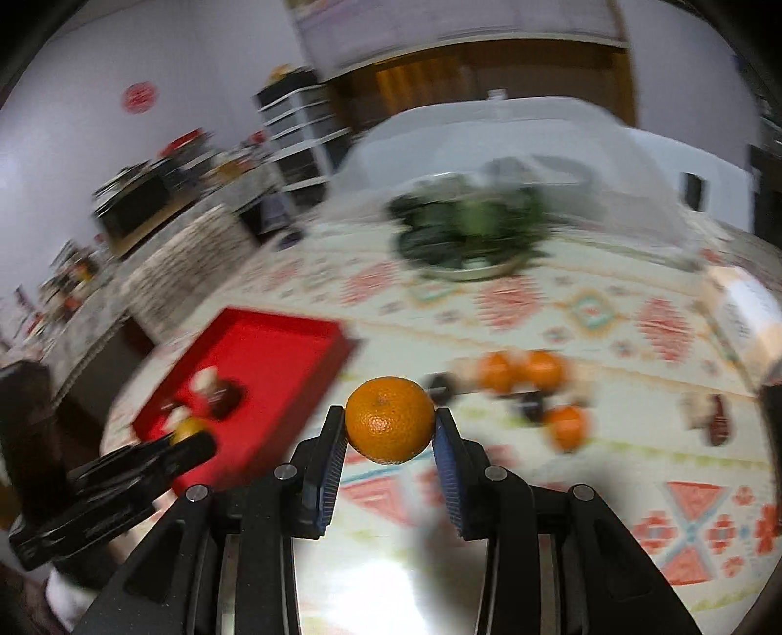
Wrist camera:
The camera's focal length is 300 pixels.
Assuming they are the same real size, which would fill less of this camera's frame, the dark round fruit at pixel (441, 387) or the orange fruit at pixel (389, 413)?
the dark round fruit

Would a camera move just long enough to touch the orange fruit at pixel (389, 413) be too short to touch the dark round fruit at pixel (441, 387)?
yes

